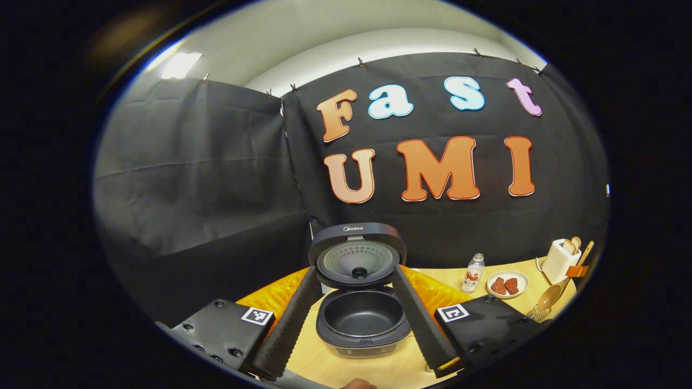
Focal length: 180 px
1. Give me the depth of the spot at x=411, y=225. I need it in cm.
76.8 centimetres
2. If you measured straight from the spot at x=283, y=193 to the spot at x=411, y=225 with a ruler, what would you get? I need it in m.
0.755 metres
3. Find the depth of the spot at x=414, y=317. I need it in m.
0.076 metres
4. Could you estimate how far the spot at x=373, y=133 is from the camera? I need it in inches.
31.8 inches
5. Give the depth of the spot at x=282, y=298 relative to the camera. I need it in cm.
8.8 centimetres
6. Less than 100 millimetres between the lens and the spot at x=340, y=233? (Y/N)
N
